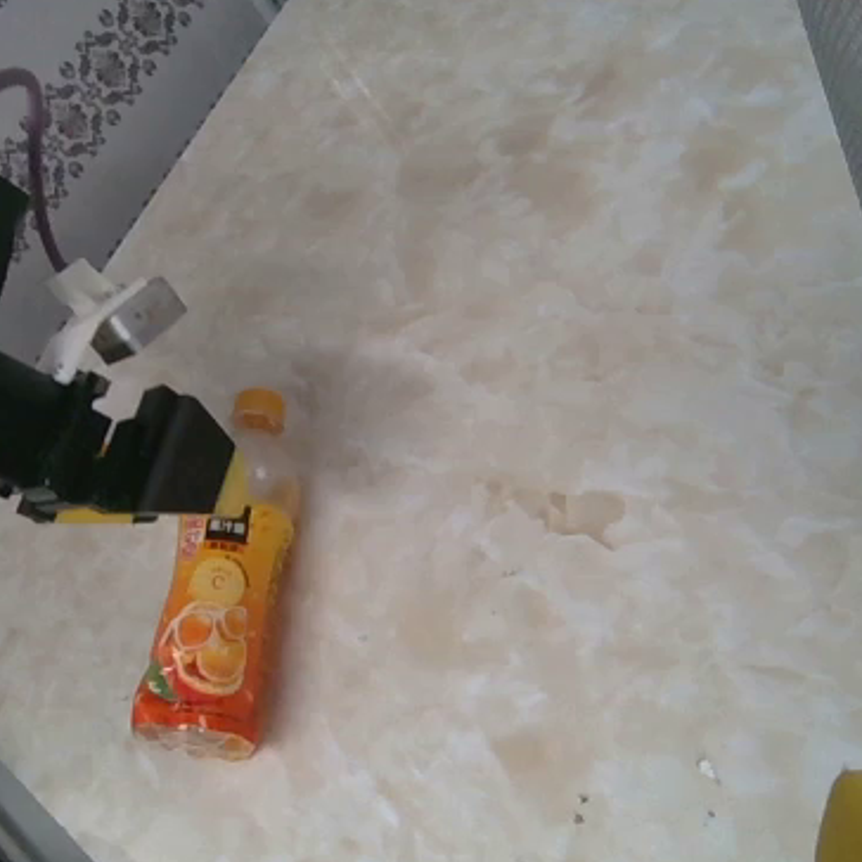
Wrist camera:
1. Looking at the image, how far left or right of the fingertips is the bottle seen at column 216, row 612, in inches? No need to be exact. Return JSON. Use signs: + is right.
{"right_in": -3}
